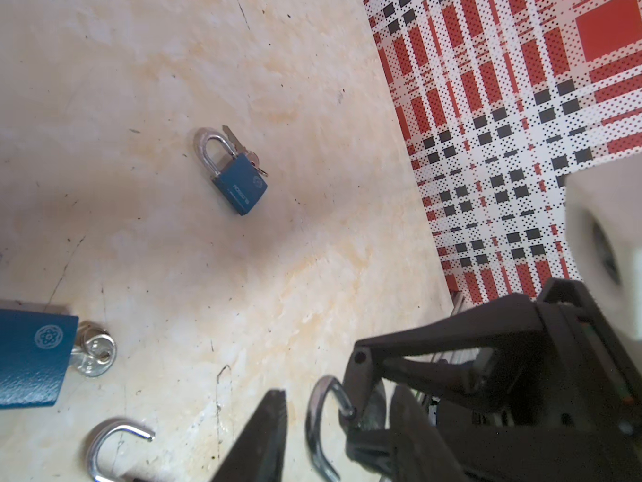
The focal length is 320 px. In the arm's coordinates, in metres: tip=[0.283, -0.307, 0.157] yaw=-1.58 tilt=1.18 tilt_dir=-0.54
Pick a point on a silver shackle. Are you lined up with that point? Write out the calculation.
Silver shackle: at (206, 133)
Going straight down, the gripper lands at: (124, 403)
Offset right in the image ≈ 0.007 m
Offset up in the image ≈ 0.175 m
Image right, in the arm's axes = (cos(yaw), sin(yaw)) = (cos(-1.58), sin(-1.58)) = (-0.009, -1.000)
Image up, in the arm's axes = (-sin(yaw), cos(yaw)) = (1.000, -0.009)
Move = offset right × image right + offset up × image up = 0.007 × (-0.009, -1.000) + 0.175 × (1.000, -0.009) = (0.175, -0.009) m
Target = tip + move = (0.283, -0.307) + (0.175, -0.009) = (0.458, -0.316) m
Distance to move = √(0.175² + (-0.009)²) = 0.175 m
Lined up (within 0.02 m)? 0.175 ≥ 0.02, so no
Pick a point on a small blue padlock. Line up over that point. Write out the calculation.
Small blue padlock: at (238, 181)
Going straight down, the gripper lands at: (124, 403)
Offset right in the image ≈ 0.036 m
Offset up in the image ≈ 0.144 m
Image right, in the arm's axes = (cos(yaw), sin(yaw)) = (cos(-1.58), sin(-1.58)) = (-0.009, -1.000)
Image up, in the arm's axes = (-sin(yaw), cos(yaw)) = (1.000, -0.009)
Move = offset right × image right + offset up × image up = 0.036 × (-0.009, -1.000) + 0.144 × (1.000, -0.009) = (0.144, -0.037) m
Target = tip + move = (0.283, -0.307) + (0.144, -0.037) = (0.427, -0.344) m
Distance to move = √(0.144² + (-0.037)²) = 0.149 m
Already lined up (within 0.02 m)? 0.149 ≥ 0.02, so no
